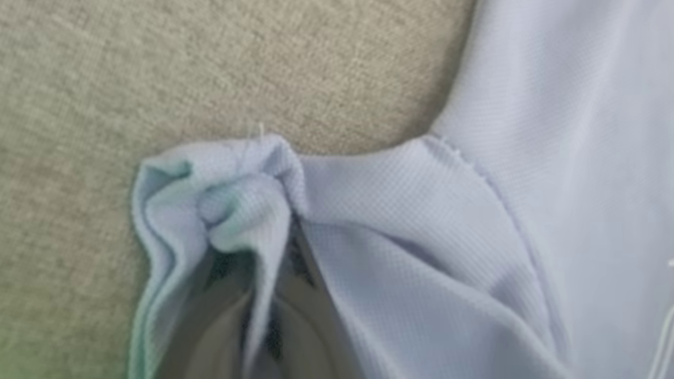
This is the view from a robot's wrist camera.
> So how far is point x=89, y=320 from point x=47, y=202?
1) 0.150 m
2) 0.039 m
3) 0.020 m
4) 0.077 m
3
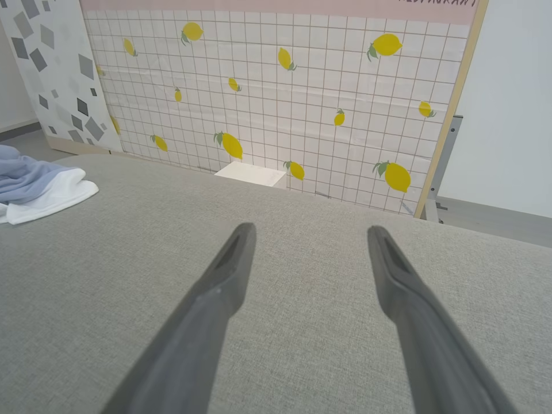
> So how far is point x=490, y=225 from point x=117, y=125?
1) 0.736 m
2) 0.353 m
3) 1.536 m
3
